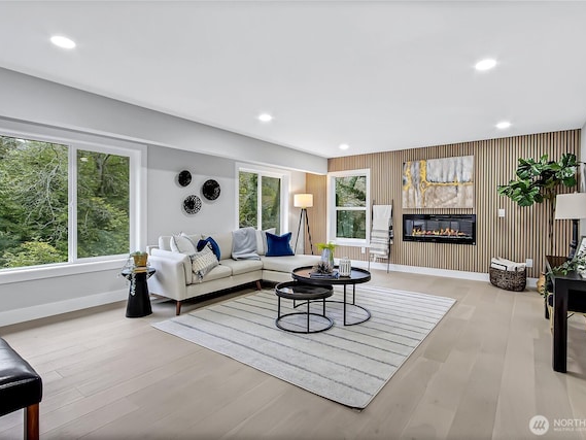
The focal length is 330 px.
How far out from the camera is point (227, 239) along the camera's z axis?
5.27m

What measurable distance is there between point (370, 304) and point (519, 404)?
7.32ft

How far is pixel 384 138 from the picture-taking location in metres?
5.59

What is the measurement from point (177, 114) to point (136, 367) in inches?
123

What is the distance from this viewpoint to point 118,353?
110 inches

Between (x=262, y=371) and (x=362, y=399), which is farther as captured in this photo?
(x=262, y=371)

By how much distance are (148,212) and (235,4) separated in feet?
11.1

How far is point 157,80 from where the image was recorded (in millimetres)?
3213

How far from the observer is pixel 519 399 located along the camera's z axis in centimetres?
211

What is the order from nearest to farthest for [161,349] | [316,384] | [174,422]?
1. [174,422]
2. [316,384]
3. [161,349]

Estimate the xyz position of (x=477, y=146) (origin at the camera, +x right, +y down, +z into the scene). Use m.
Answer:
(3.23, -1.28, 5.76)

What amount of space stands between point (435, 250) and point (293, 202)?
320 cm

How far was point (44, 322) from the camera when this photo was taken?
3.55 m

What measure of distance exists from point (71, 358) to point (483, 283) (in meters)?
5.69

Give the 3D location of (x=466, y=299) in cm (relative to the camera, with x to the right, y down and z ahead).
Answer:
(238, 109, 452)

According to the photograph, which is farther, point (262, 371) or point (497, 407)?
point (262, 371)

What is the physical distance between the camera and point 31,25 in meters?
2.27

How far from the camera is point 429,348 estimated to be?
2.91m

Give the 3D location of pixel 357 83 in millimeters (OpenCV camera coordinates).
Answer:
(636, -1332, 3229)

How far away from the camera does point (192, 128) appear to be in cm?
465

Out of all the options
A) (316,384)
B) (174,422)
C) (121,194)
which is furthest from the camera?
(121,194)

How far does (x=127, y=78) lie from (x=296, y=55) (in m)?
1.68
